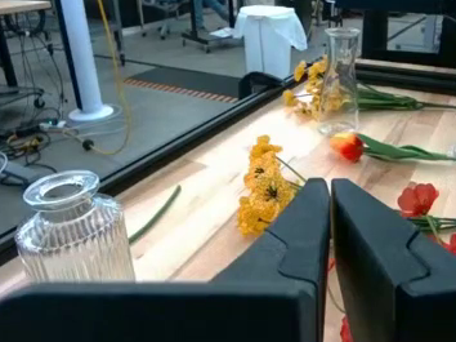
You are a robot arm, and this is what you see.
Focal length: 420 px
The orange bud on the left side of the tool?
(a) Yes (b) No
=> b
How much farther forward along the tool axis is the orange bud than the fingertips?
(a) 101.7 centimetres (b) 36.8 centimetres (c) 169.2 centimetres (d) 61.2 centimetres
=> b
